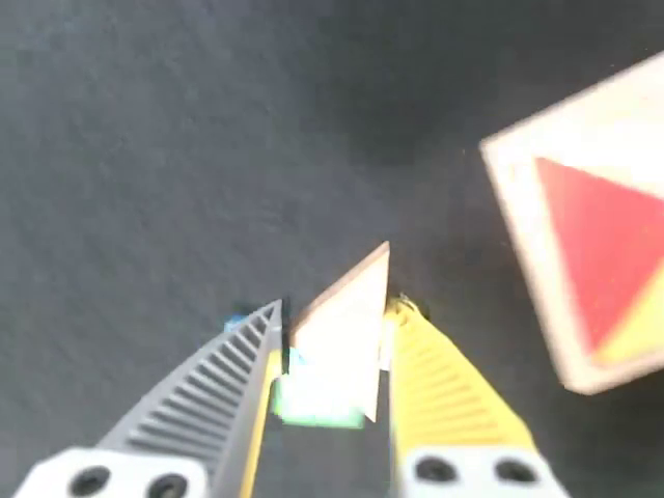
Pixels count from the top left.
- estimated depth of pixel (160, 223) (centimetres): 17.2
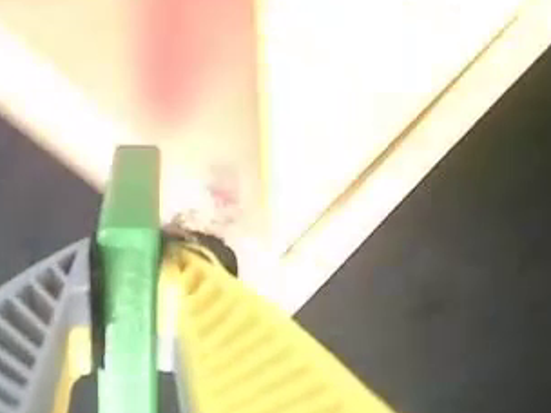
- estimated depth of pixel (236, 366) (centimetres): 10.5
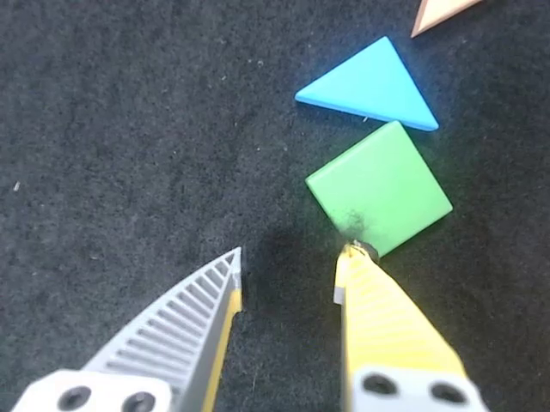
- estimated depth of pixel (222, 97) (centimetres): 13.1
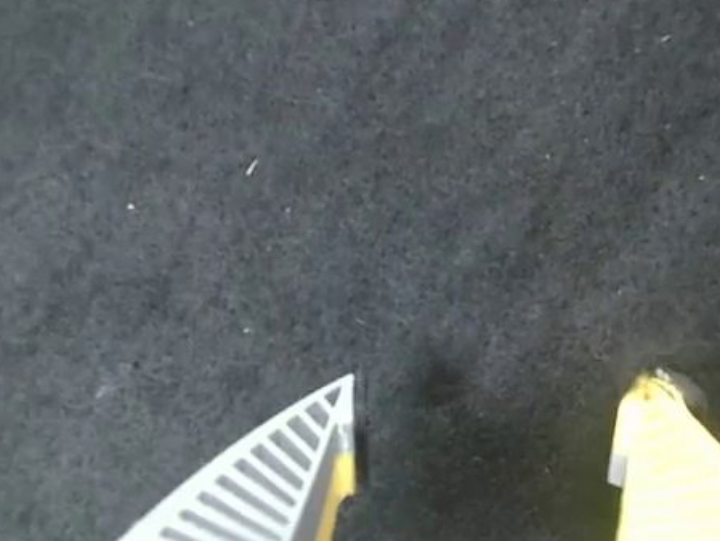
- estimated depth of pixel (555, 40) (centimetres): 13.3
